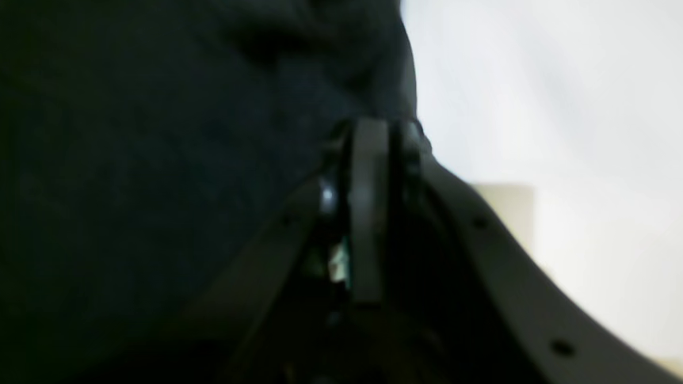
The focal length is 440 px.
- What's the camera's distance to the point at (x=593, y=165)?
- Looks like 0.146 meters.
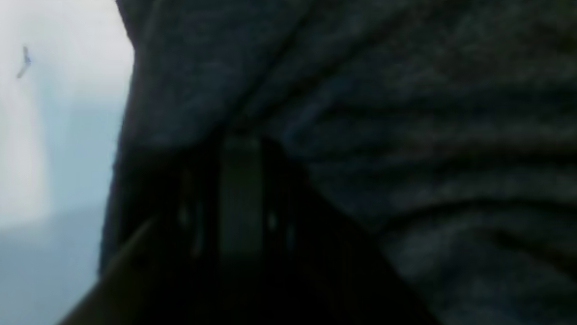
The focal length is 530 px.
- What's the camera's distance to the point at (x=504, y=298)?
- Looks like 0.110 meters.
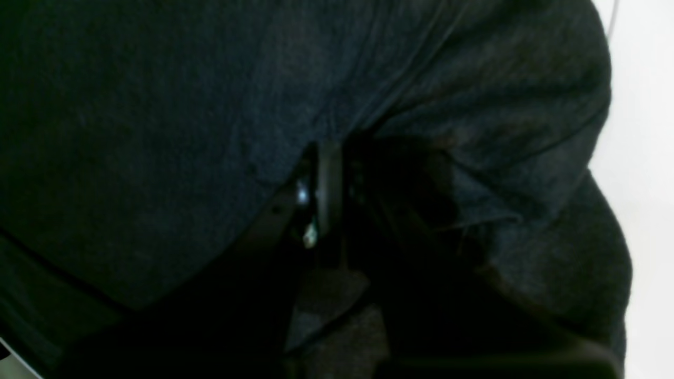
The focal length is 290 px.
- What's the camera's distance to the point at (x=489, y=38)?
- Looks like 0.101 meters.
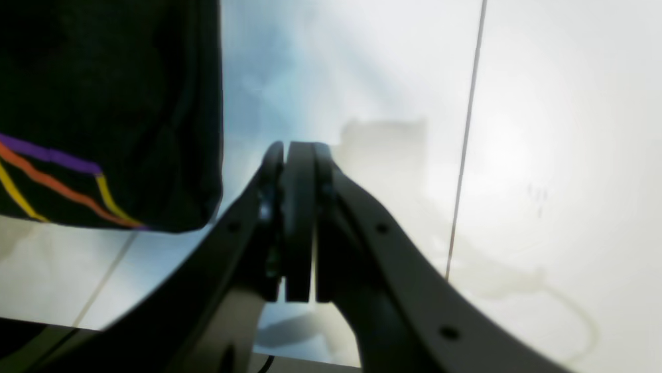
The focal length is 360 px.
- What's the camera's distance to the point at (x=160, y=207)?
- Looks like 0.194 meters.
